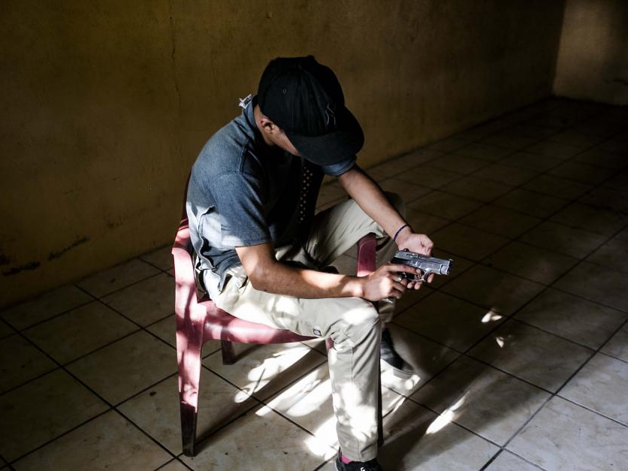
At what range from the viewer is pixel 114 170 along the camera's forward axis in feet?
9.28

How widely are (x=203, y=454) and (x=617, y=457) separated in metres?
1.26

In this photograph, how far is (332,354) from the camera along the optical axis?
1.63 meters

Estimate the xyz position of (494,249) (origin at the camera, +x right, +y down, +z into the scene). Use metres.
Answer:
(0.92, 0.07, 3.08)

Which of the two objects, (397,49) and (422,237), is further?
(397,49)

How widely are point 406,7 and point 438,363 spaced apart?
264cm

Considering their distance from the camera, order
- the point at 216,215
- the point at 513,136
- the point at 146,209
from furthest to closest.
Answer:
the point at 513,136 → the point at 146,209 → the point at 216,215

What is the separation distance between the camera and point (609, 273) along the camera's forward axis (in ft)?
9.35

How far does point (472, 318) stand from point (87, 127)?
1.86 metres

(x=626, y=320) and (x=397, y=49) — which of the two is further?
(x=397, y=49)

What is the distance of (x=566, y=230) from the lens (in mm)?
3280

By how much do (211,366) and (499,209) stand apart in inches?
80.6

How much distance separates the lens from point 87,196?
9.09ft

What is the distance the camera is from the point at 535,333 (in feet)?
7.97

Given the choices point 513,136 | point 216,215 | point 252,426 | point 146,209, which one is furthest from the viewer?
point 513,136

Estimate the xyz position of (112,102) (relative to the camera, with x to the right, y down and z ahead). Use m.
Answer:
(-0.91, -0.60, 2.72)

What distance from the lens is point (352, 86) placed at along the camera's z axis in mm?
3873

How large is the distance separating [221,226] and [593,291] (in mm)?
1857

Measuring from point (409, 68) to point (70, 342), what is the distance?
2.93 metres

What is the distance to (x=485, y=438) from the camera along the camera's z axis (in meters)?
1.92

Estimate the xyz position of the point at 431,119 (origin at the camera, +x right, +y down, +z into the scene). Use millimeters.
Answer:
(892, -878, 4598)

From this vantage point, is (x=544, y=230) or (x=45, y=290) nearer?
(x=45, y=290)

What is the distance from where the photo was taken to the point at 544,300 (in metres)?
2.64
